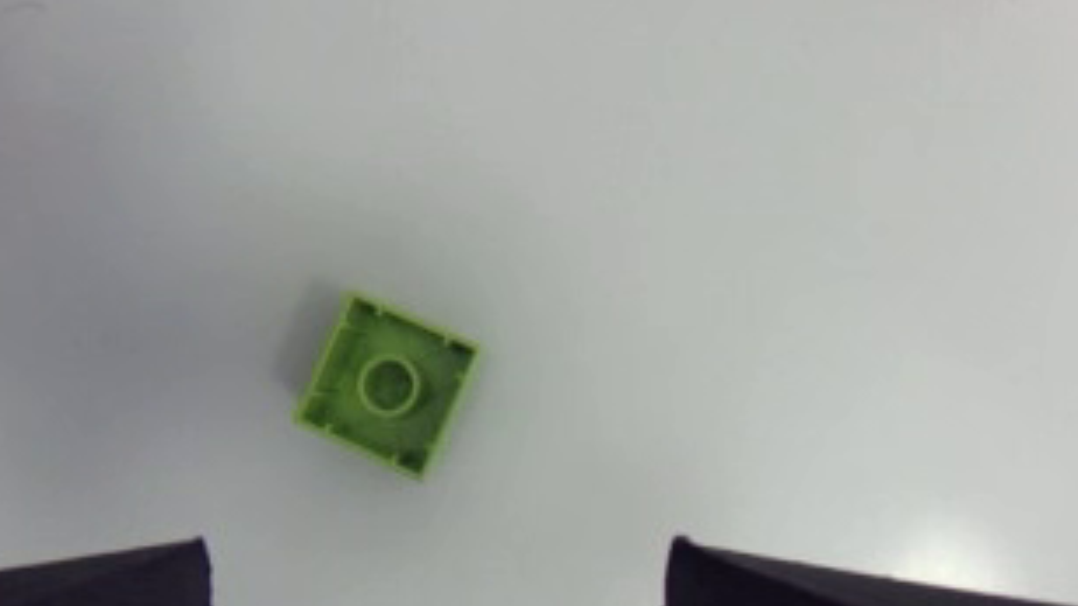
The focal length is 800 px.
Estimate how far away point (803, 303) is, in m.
0.179
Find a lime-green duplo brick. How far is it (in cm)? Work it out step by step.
Location: (390, 376)
Opposite edges: (324, 356), (451, 414)
Span in pixels = √((451 − 324)² + (414 − 356)²) = 140 px
Real span ≈ 3.1 cm
Depth = focal length × real span / span in pixels = 800 × 3.1 / 140 = 17.7 cm
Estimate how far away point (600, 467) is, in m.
0.182
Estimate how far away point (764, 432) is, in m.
0.178
